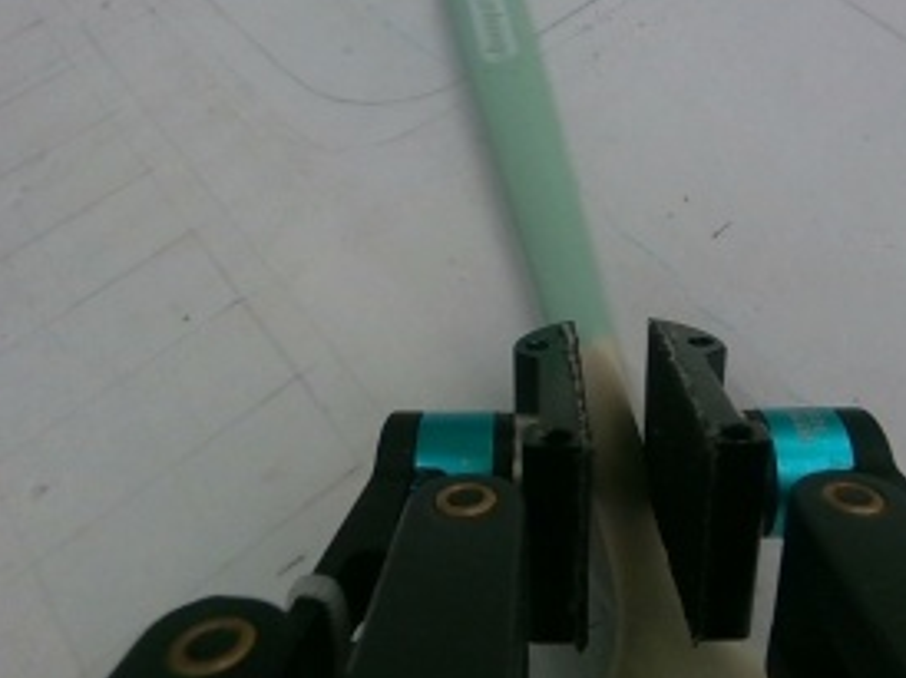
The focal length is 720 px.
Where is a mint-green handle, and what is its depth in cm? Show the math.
Pixel: (494, 24)
Opposite edges: (493, 160), (563, 140)
Span in pixels = sqrt((563 - 493)^2 + (160 - 140)^2) = 73 px
Actual span ≈ 1.4 cm
Depth = focal length * actual span / span in pixels = 720 * 1.4 / 73 = 13.8 cm
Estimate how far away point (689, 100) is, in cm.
13.7
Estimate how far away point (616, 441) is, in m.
0.10
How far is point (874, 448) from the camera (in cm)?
7.5
